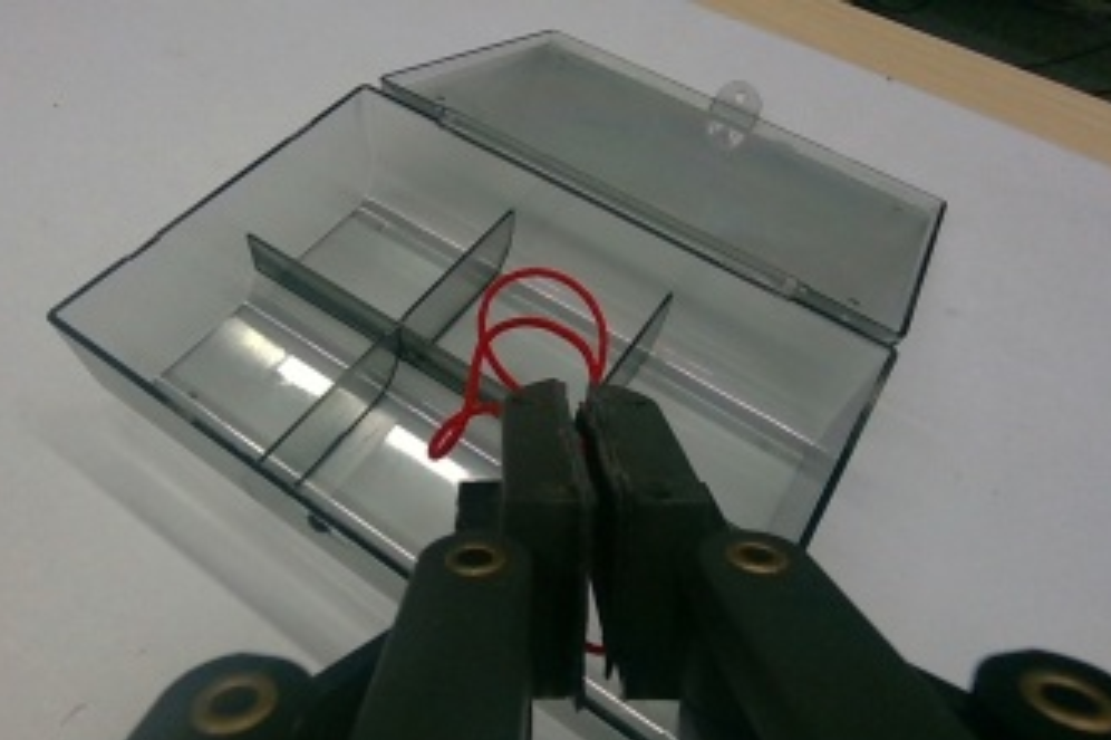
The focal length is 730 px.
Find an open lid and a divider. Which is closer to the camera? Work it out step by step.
Open lid: pixel (674, 159), depth ≈ 29.2 cm
Divider: pixel (446, 292), depth ≈ 22.5 cm
Comparison: 22.5 < 29.2
Closer to the camera: divider
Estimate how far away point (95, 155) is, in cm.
27.7
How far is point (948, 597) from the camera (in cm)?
20.1
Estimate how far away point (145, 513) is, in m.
0.20
